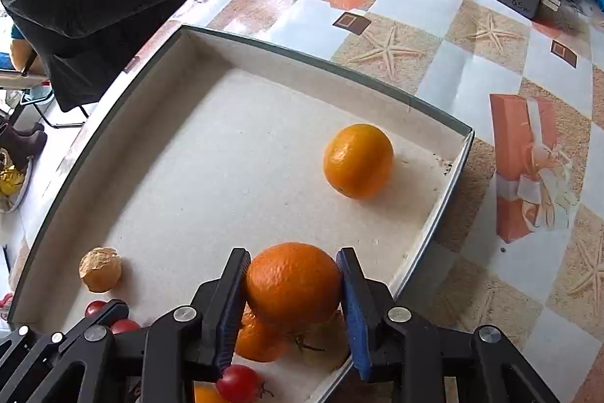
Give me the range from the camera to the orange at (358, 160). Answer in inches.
5.1
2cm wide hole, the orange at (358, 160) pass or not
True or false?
False
